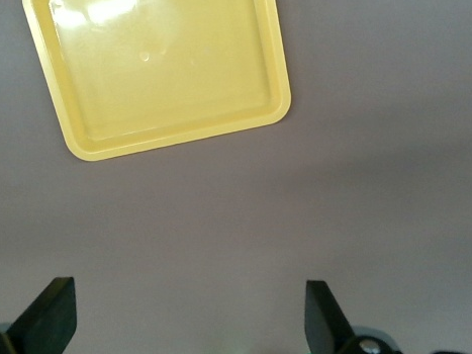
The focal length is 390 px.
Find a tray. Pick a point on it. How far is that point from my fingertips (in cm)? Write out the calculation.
Where the fingertips would meet: at (194, 287), depth ≈ 16.4 cm
Tray: at (158, 39), depth ≈ 56.3 cm
Ahead = object depth - fingertip depth = 56.3 - 16.4 = 39.9 cm
Right of the fingertips ≈ -7.8 cm
Down from the fingertips ≈ -21.1 cm
Total distance = √(ahead² + right² + down²) = √(39.9² + (-7.8)² + (-21.1)²) = 45.8 cm
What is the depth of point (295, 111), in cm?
59.4
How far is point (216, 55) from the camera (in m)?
0.570
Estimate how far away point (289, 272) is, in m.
0.661
